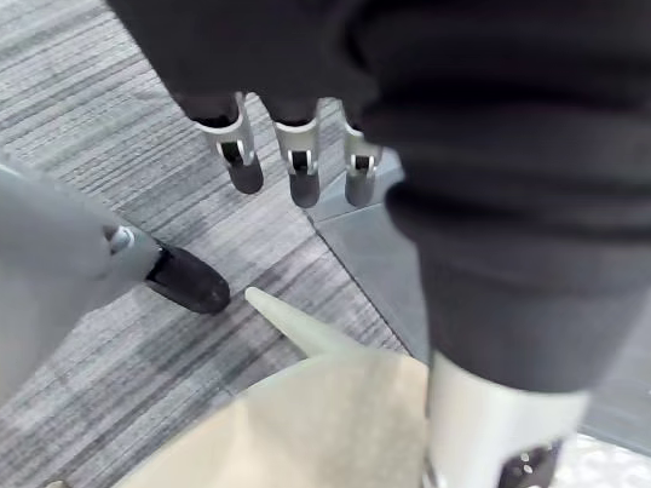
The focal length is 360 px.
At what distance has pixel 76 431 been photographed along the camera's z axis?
0.529 m

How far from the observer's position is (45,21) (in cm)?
57.4

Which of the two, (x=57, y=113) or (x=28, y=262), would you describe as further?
(x=57, y=113)

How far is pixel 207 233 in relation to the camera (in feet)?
1.934

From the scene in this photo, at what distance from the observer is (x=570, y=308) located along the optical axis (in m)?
0.037

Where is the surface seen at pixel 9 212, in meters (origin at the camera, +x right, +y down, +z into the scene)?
(-0.140, -0.014, 0.175)

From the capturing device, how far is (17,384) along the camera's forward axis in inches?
8.20

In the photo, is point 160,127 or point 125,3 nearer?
point 125,3

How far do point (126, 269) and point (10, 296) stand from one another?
0.588 feet

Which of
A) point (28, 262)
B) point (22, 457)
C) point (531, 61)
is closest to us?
point (531, 61)

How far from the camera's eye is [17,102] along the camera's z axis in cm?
55.6

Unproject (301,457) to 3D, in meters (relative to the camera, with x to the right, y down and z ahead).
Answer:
(-0.013, 0.123, 0.210)

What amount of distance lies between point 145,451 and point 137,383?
0.332 ft

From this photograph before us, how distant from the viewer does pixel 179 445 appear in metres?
0.189

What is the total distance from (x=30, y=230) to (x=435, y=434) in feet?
0.676

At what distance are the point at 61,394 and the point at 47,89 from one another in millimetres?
432

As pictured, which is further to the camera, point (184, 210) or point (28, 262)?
point (184, 210)

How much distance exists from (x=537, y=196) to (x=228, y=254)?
0.582 m

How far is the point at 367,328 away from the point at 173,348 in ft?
1.049

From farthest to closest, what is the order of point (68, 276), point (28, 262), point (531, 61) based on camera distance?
point (68, 276), point (28, 262), point (531, 61)

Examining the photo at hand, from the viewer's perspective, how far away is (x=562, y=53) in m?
0.036

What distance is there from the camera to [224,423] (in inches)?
7.73

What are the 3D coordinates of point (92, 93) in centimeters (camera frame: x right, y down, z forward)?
(-34.1, -22.0, 57.3)
